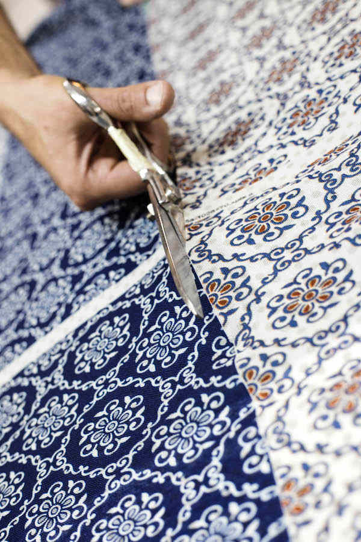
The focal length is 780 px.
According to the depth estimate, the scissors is 59.1 cm from the camera.
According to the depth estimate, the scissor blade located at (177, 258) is 53.8 cm from the camera.
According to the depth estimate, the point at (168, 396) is 49.8 cm from the camera.
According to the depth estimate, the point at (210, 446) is 46.0 cm from the camera.
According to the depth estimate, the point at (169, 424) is 48.5 cm from the camera.
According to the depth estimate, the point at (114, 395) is 52.8 cm from the camera.
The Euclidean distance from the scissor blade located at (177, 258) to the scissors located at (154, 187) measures 7.8 cm.
